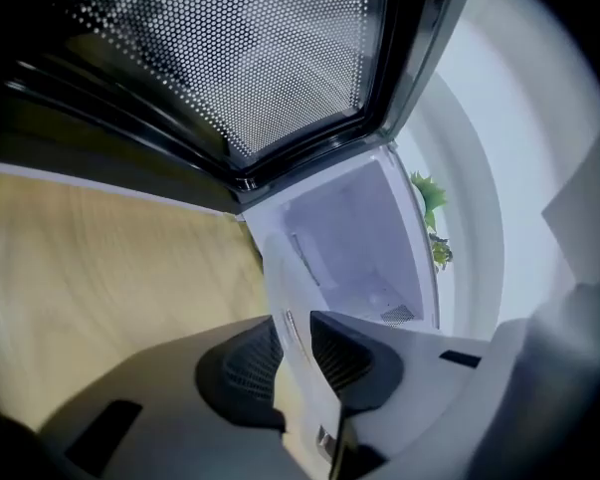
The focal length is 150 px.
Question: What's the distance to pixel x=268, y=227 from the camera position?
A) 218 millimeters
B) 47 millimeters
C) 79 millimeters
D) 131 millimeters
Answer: A) 218 millimeters

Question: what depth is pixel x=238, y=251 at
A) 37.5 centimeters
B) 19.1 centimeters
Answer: B) 19.1 centimeters

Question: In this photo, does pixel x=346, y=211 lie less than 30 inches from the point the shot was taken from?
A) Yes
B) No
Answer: A) Yes

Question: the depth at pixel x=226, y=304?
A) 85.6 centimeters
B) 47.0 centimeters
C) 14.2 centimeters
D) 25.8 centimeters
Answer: C) 14.2 centimeters

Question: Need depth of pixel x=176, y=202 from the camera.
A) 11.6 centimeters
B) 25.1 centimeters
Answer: A) 11.6 centimeters

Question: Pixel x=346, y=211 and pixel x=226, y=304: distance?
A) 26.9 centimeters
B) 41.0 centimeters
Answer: B) 41.0 centimeters

